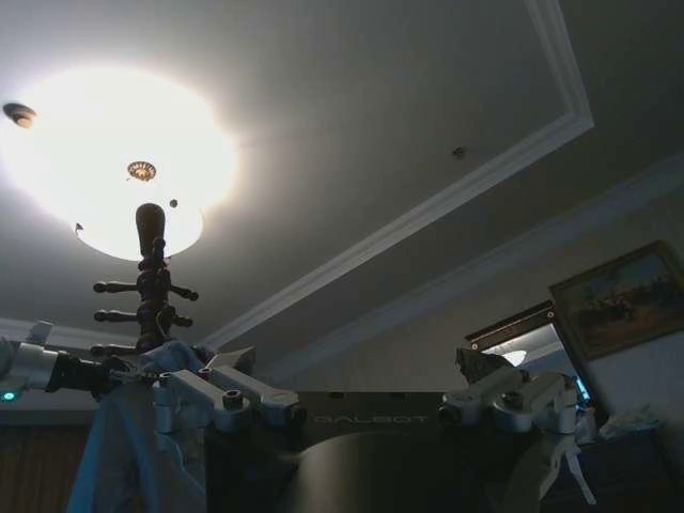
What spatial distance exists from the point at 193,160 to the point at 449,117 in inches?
56.57

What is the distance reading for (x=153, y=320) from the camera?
41.48 inches

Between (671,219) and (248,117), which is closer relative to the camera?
(248,117)

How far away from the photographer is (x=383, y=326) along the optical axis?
418.7 centimetres

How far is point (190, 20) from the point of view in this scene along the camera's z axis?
1.616 metres

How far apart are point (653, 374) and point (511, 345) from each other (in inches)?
36.51

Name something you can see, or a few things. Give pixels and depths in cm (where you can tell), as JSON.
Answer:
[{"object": "coat stand", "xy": [151, 278], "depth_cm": 110.5}, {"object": "shirt", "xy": [129, 450]}]

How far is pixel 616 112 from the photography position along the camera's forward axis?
97.26 inches

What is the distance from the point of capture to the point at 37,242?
2.468m

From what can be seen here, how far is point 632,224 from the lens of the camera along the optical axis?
310.8 cm

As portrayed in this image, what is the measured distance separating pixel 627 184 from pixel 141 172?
340.3 cm

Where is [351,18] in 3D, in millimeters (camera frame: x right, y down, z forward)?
(60, -1021, 1754)

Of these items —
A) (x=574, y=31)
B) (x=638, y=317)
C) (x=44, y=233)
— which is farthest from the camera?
(x=638, y=317)

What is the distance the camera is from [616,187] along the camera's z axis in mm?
3198

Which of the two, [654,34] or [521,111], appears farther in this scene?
[521,111]

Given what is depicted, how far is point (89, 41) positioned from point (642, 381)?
367.3cm

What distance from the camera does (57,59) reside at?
5.324 feet

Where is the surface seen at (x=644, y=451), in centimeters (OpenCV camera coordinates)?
(174.0, 108.4, 233.5)
